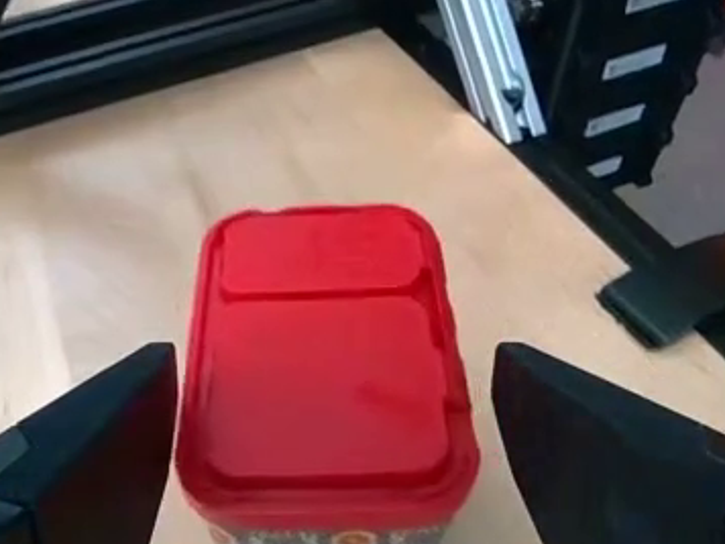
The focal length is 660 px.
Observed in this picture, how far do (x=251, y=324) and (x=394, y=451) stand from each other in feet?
0.106

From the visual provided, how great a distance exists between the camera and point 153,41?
305 mm

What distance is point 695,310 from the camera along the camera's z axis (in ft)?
0.704

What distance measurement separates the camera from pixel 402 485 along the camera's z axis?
0.097 m

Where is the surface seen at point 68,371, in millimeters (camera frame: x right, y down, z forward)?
(-95, 32, 202)

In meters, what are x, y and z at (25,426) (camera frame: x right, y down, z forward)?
(-0.038, 0.018, 0.070)

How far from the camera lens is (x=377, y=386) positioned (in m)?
0.106

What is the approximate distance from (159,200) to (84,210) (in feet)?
0.100

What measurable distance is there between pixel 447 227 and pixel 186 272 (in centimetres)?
9.6

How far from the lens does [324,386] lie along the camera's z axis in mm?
105

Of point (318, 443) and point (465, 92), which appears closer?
point (318, 443)

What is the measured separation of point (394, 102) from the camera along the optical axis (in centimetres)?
30.0

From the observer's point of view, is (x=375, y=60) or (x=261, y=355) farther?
(x=375, y=60)

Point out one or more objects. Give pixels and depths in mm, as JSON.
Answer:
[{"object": "red tin", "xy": [328, 384], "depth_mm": 105}]

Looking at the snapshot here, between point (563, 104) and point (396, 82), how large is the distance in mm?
160

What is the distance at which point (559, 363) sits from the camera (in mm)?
100

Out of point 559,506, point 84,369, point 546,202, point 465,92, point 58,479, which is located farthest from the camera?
point 465,92

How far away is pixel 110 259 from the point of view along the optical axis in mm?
235
